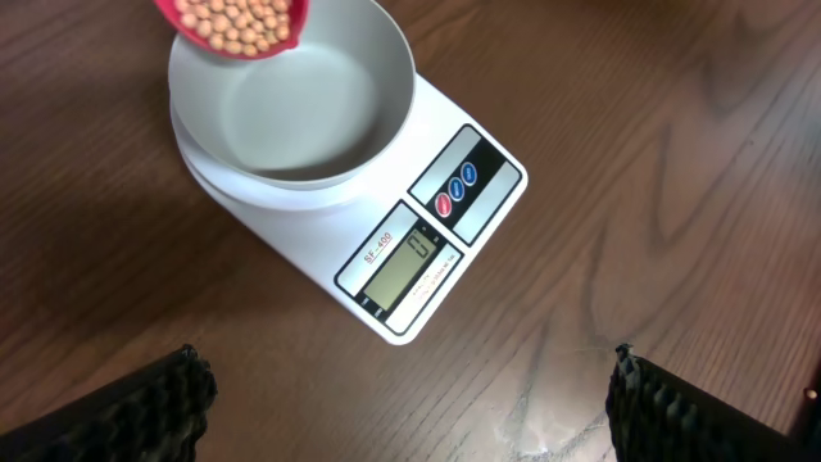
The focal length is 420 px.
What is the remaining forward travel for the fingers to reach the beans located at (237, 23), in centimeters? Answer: Approximately 15.2 cm.
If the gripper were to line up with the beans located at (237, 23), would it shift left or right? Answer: Left for the beans located at (237, 23).
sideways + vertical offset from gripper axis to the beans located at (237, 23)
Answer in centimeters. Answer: You'd move 8.5 cm to the left and 7.4 cm up.
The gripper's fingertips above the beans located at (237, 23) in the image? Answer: No.
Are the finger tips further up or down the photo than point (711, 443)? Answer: The finger tips are further up in the photo.
